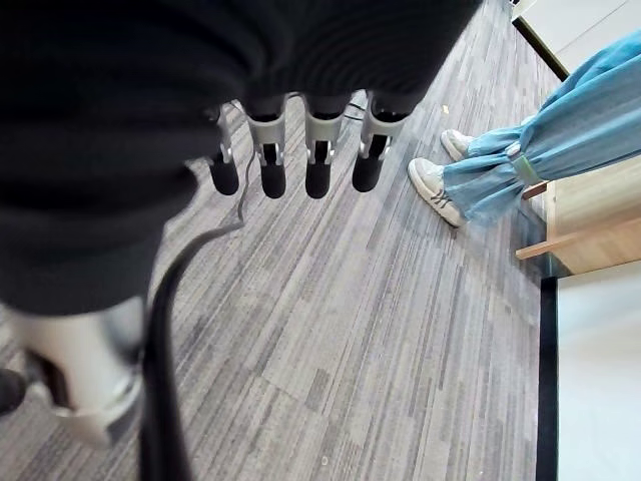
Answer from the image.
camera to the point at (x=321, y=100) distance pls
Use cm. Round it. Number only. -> 12
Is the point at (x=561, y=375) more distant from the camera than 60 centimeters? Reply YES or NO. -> YES
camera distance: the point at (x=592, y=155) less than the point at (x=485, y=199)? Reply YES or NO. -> YES
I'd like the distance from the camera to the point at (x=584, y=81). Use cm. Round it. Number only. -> 71
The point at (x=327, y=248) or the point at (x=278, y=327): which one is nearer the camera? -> point at (x=278, y=327)
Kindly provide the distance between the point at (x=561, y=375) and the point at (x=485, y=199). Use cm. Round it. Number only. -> 56
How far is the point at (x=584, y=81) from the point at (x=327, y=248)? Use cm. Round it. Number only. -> 69
